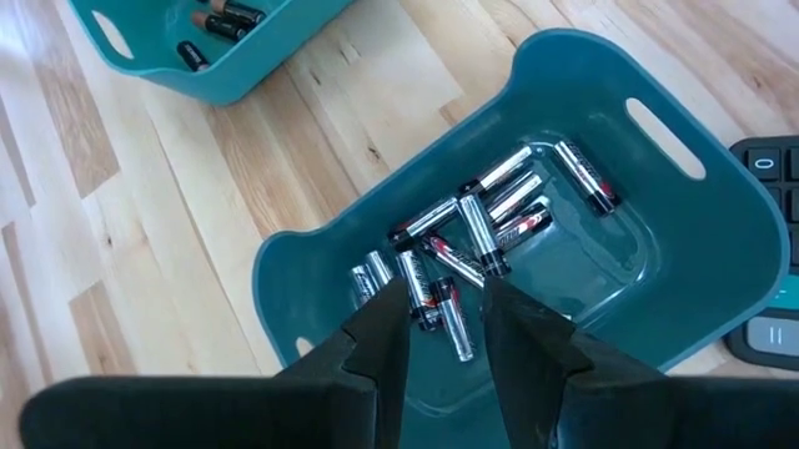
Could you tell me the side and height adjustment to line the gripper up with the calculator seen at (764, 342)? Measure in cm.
right 16.2, down 6.3

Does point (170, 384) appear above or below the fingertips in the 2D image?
below

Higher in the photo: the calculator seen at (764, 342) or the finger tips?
the finger tips

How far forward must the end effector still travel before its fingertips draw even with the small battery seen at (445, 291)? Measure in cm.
11.7

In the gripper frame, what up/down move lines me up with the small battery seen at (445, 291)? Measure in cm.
down 6.2

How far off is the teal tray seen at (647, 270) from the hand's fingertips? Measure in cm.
16.5

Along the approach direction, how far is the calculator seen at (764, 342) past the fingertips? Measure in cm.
6.8

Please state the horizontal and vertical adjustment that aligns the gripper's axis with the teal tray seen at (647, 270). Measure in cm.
right 12.1, down 4.2

